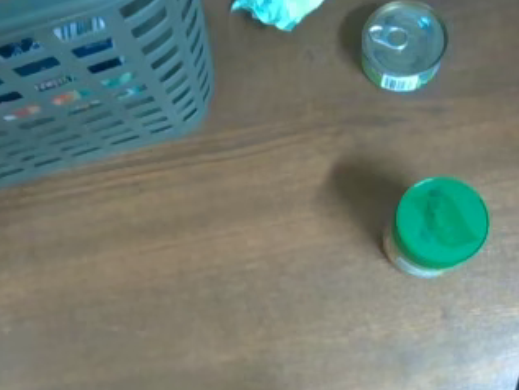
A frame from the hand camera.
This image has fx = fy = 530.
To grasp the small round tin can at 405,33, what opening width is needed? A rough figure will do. Approx. 0.07 m.
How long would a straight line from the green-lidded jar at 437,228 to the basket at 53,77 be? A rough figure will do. Approx. 0.28 m.
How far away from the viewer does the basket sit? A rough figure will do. Approx. 0.31 m.
